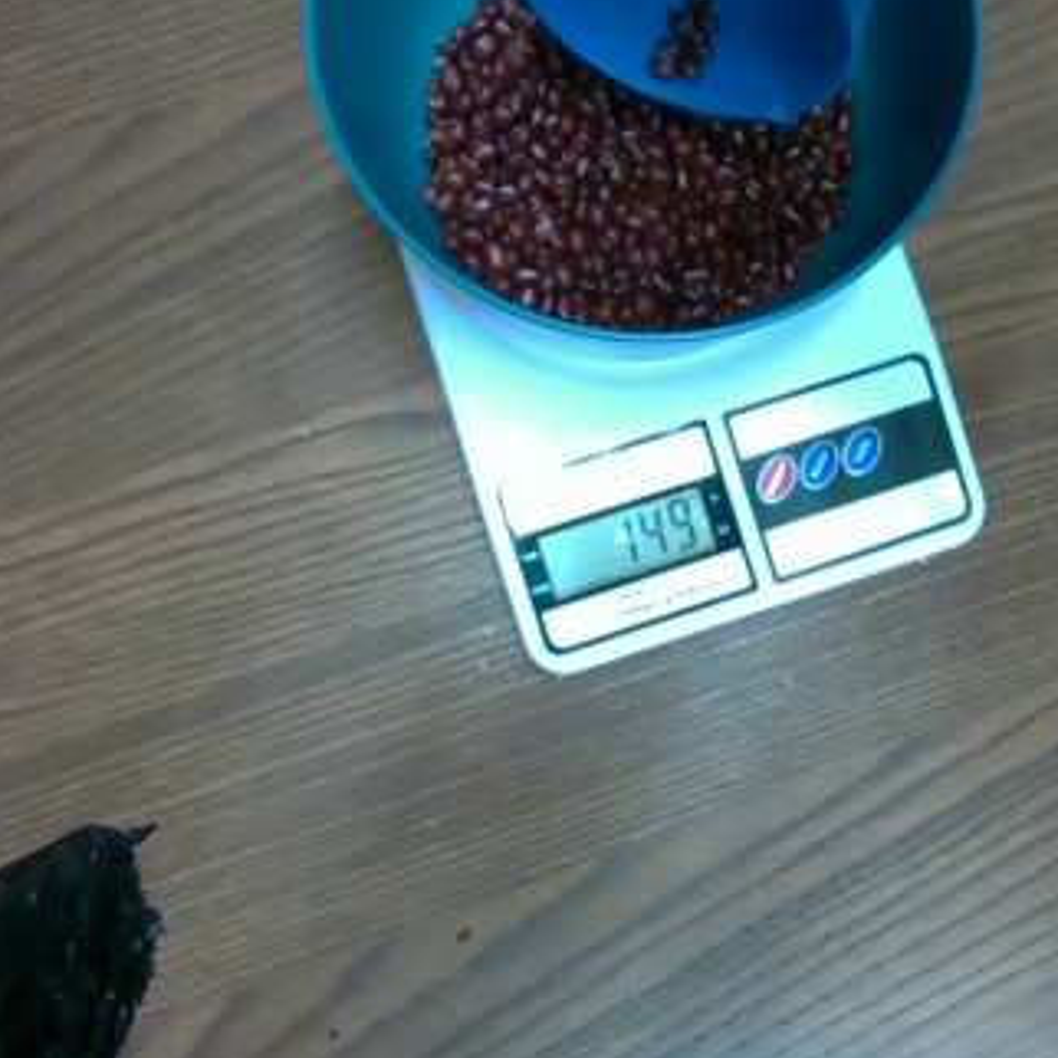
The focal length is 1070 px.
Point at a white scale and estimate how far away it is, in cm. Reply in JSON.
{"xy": [734, 497], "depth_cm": 33.6}
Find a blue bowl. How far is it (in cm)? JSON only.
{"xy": [369, 149], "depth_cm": 27.5}
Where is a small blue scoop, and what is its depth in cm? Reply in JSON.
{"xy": [685, 1], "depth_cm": 27.6}
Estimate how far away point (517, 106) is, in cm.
30.5
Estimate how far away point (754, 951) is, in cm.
33.9
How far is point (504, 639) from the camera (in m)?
0.345
